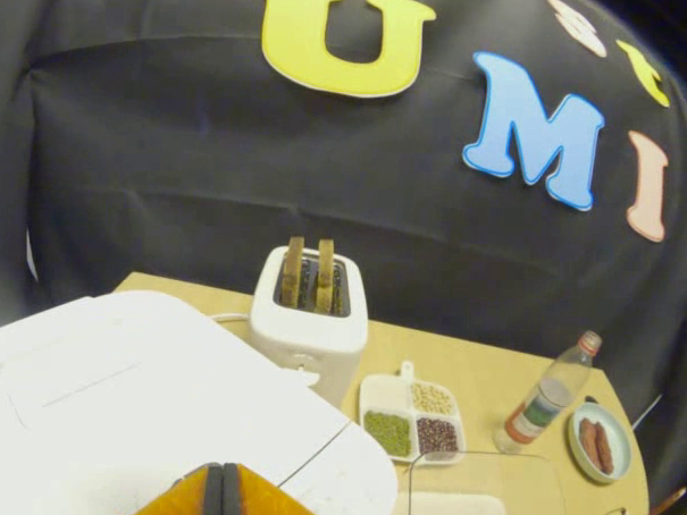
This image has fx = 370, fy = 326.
So how far away from us is the spot at pixel (458, 103) in this picture? [cm] Just the number.
65.4

Taking depth into account, what's the distance between the spot at pixel (378, 268) and the spot at pixel (394, 440)? [cm] Just the number.
41.2

The light wooden table @ (488, 371) is less than 40 cm from camera, true?
Nope.

At which pixel can you see a white toaster, and how far away, in cm?
(308, 323), 39.1 cm

